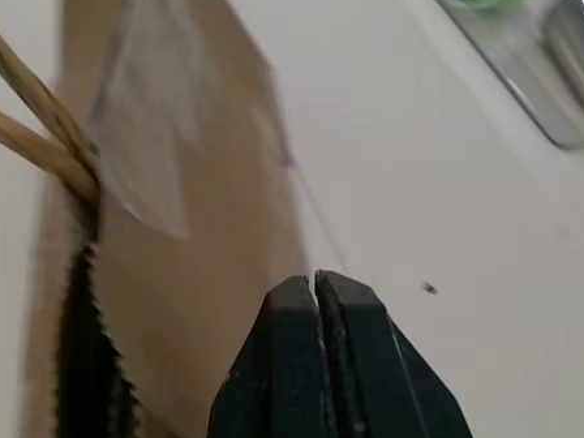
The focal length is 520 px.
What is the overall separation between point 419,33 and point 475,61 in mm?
48

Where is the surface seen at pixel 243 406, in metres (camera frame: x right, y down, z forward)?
(-0.006, 0.024, 0.064)

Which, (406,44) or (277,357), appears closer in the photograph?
(277,357)

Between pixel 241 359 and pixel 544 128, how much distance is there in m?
0.367

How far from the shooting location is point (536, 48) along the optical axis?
42.1cm

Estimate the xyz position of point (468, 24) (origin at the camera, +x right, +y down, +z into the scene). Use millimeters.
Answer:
(138, -152, 419)

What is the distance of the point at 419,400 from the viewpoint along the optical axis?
0.210 ft

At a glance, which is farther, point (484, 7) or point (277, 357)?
point (484, 7)

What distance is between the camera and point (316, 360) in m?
0.067

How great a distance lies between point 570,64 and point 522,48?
37mm

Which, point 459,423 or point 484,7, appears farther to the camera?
point 484,7

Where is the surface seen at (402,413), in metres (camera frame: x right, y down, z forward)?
(0.013, 0.023, 0.061)

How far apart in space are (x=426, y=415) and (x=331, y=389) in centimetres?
1.2

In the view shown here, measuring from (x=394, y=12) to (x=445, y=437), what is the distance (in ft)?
1.300

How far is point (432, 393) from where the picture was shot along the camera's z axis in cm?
6.6

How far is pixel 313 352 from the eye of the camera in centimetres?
6.9

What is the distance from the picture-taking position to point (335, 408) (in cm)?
6.3

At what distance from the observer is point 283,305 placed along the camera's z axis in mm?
78

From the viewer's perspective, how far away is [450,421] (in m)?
0.063

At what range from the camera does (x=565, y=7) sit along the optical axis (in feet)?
1.354

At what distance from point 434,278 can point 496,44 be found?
0.238 meters
